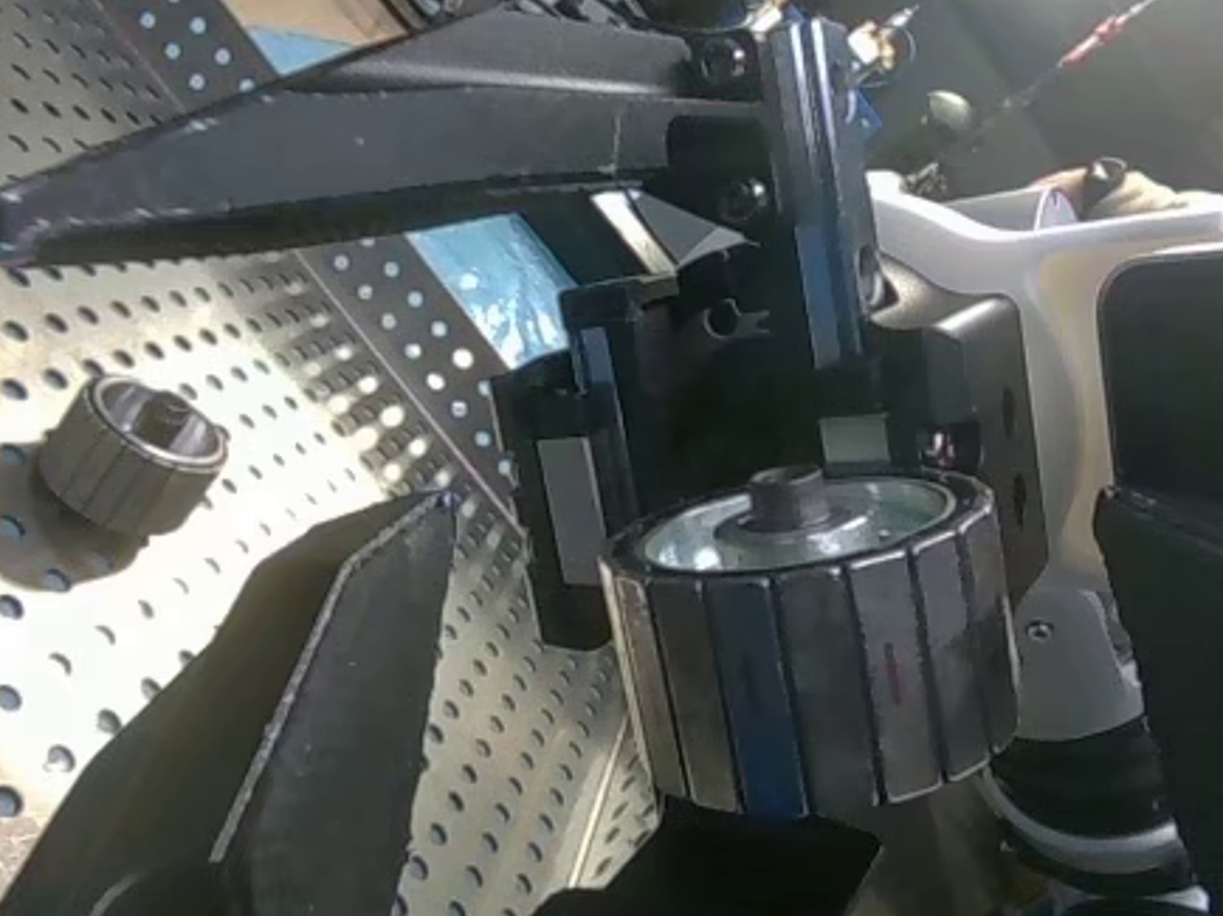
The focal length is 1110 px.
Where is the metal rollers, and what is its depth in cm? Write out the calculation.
Pixel: (131, 452)
Opposite edges: (67, 411), (194, 506)
Size in pixels = sqrt((194 - 67)**2 + (506 - 411)**2) = 159 px
Physical size ~ 3.3 cm
Distance = focal length * physical size / size in pixels = 1110 * 3.3 / 159 = 23.0 cm
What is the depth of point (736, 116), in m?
0.115
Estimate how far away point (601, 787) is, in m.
0.350
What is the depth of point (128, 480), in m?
0.238
